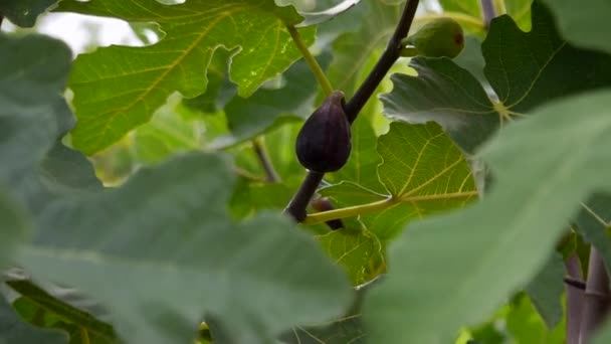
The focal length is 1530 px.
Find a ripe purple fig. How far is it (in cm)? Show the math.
Location: (326, 137)
Edges: (316, 171), (338, 91)
Apparent size = sqrt((338 - 316)^2 + (171 - 91)^2) = 83 px
Physical size: about 5.8 cm
Distance from the camera = focal length * physical size / apparent size = 1530 * 5.8 / 83 = 106.9 cm
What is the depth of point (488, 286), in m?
0.697
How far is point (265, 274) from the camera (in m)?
0.732
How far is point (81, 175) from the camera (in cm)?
104.6
